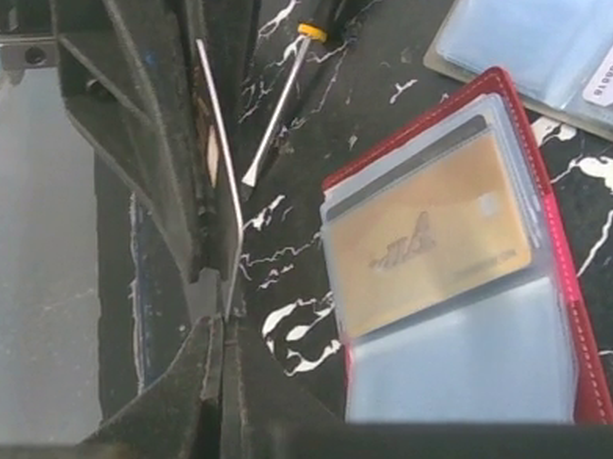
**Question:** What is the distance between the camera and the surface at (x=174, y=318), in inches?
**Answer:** roughly 16.6 inches

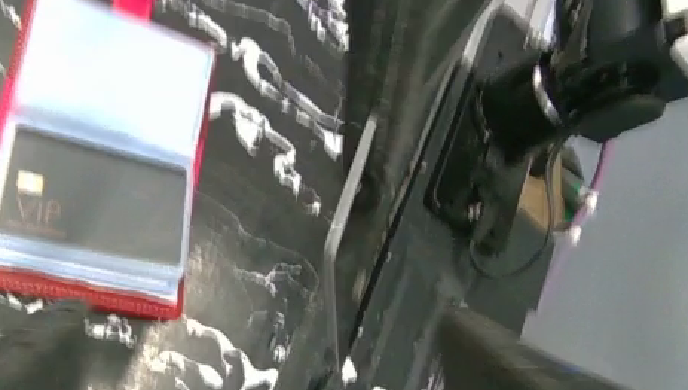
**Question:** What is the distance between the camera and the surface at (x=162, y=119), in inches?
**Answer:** roughly 11.5 inches

